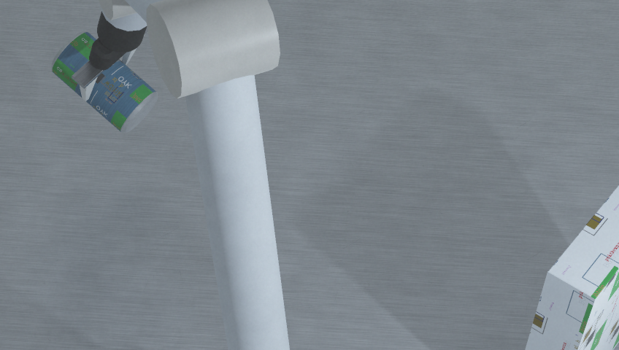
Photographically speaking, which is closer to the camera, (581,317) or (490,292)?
(581,317)

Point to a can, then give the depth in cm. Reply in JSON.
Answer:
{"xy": [109, 87], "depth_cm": 142.4}

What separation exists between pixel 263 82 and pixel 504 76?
1.159 feet

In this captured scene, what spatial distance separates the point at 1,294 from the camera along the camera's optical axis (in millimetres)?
1442

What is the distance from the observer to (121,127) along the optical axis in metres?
1.436

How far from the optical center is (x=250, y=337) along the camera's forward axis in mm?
1100

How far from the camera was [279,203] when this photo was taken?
61.13 inches

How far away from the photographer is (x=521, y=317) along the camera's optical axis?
144.0 centimetres

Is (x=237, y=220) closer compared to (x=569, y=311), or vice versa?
(x=237, y=220)

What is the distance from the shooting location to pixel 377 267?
148.6 cm

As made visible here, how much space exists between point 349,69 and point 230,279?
0.723 m

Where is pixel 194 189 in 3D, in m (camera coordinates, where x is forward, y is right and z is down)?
(1.565, -0.152, 0.020)

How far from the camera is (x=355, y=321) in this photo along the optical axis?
56.30 inches

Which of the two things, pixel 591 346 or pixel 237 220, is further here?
pixel 591 346

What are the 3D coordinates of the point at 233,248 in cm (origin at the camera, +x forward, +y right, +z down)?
(104.0, -6.7, 6.5)

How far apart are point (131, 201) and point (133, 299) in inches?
6.24

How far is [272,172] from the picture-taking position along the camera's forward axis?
1.590 meters

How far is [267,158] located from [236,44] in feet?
2.256
